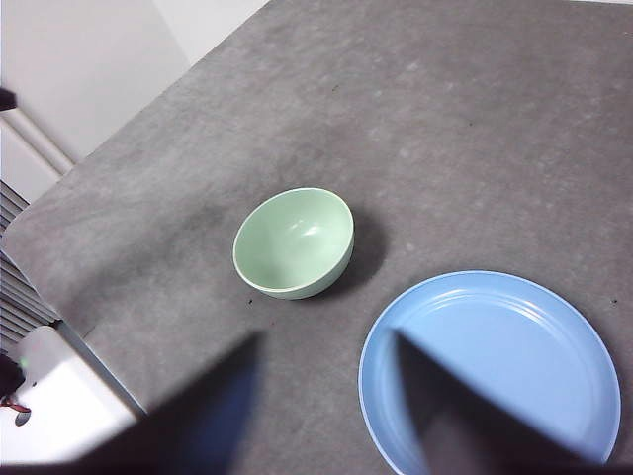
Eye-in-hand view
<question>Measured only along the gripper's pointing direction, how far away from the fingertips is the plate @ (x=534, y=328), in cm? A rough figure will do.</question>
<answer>About 24 cm</answer>
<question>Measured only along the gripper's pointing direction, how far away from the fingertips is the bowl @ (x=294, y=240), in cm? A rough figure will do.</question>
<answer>About 38 cm</answer>
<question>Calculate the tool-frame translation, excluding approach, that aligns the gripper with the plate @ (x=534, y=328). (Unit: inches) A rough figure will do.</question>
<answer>Right by 7 in / down by 6 in</answer>
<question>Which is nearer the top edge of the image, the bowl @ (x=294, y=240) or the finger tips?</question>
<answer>The bowl @ (x=294, y=240)</answer>
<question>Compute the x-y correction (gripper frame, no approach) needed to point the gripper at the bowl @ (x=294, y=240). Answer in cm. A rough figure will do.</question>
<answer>Left by 4 cm / down by 12 cm</answer>
